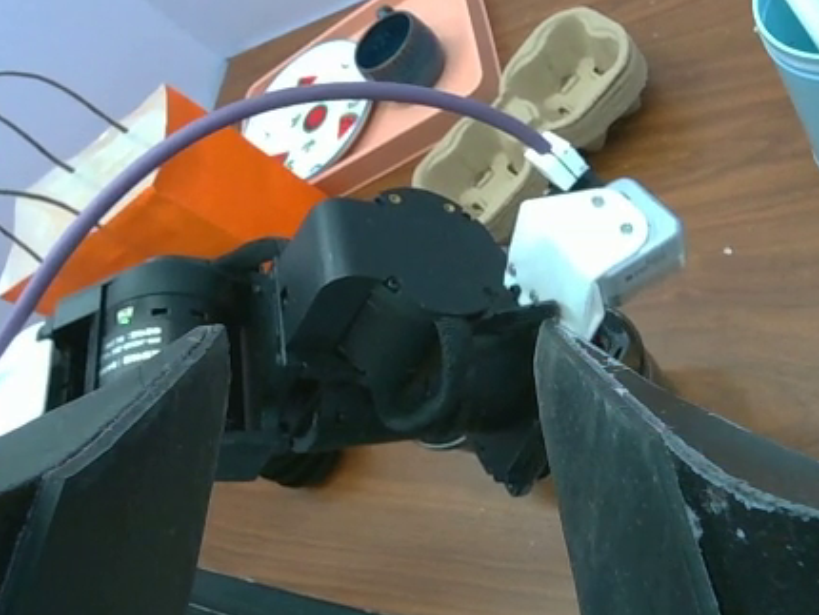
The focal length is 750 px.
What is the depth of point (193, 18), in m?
1.10
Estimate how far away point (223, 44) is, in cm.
114.0
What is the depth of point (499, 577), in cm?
54.0
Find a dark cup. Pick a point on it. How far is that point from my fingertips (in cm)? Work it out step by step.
Where the fingertips would meet: pixel (379, 342), depth ~ 14.9 cm
Dark cup: pixel (399, 48), depth ~ 79.3 cm
Ahead = object depth - fingertip depth = 79.3 - 14.9 = 64.4 cm
Right of the fingertips ~ 1.4 cm
Down from the fingertips ~ -23.3 cm
Distance = sqrt(ahead**2 + right**2 + down**2) = sqrt(64.4**2 + 1.4**2 + (-23.3)**2) = 68.5 cm
